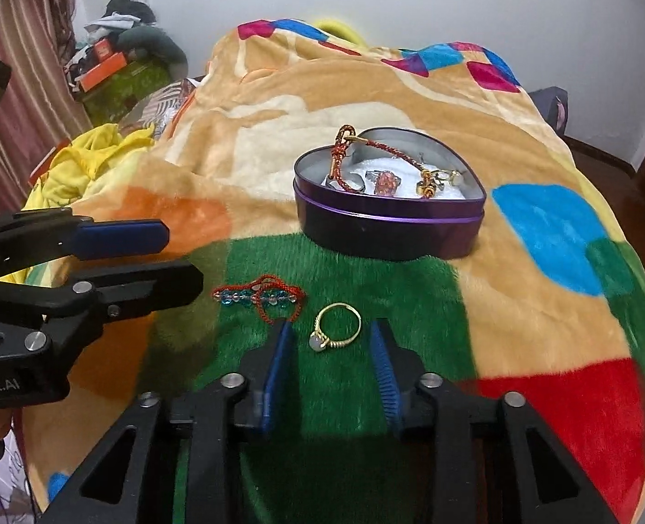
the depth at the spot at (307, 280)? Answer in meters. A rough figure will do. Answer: Around 0.14 meters.
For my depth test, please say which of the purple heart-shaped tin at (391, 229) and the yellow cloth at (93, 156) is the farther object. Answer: The yellow cloth.
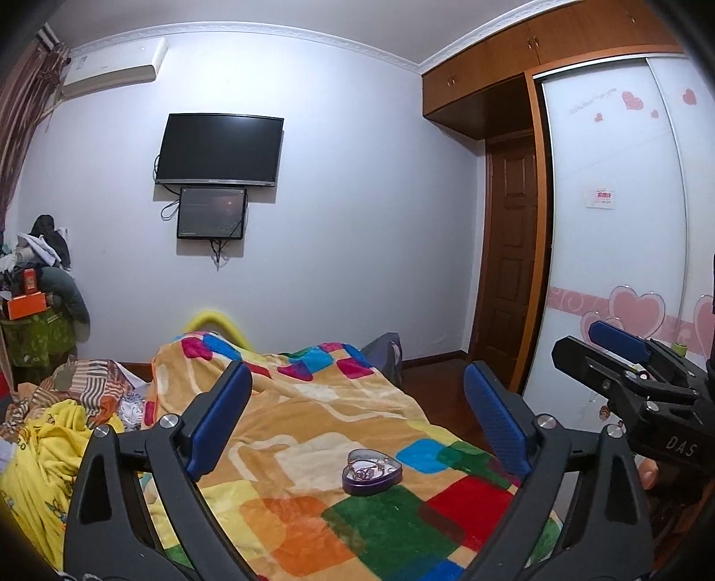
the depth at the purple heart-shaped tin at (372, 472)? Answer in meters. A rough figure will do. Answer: Around 0.38 meters.
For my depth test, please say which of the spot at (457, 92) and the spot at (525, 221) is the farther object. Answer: The spot at (525, 221).
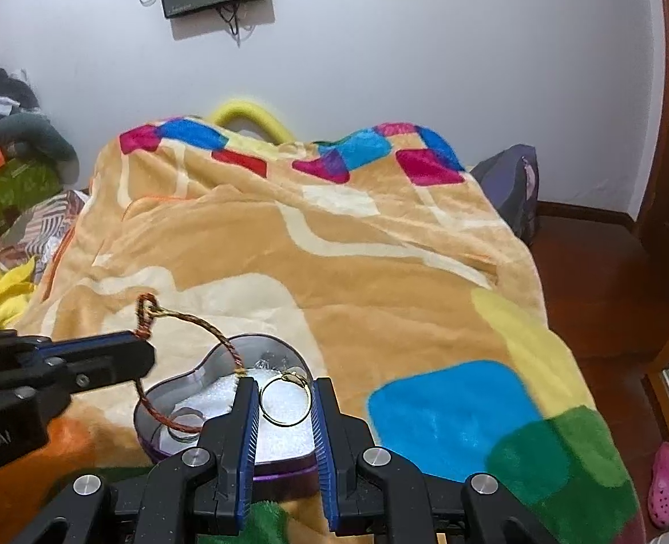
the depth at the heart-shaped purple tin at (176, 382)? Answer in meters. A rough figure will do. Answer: Around 0.18 meters.
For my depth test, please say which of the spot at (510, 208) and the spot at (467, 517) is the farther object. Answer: The spot at (510, 208).
